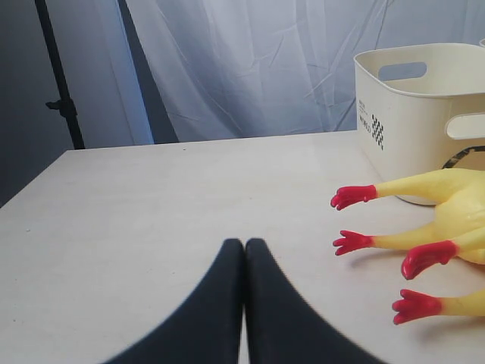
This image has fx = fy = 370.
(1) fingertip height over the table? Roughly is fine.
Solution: The drop is 8 in.
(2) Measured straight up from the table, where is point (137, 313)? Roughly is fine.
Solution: It's 0 in up.
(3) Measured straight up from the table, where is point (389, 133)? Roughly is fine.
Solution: Its height is 3 in.
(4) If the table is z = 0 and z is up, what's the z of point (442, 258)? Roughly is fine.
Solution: It's 3 in up.
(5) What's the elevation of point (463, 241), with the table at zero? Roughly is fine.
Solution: It's 3 in up.
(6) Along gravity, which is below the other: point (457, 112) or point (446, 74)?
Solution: Point (446, 74) is lower.
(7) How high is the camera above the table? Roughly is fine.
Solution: The camera is at 11 in.
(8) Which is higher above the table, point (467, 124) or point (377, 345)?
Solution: It's point (467, 124).
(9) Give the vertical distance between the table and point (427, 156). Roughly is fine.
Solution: Its height is 3 in.
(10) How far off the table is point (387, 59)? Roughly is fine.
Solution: It's 5 in up.
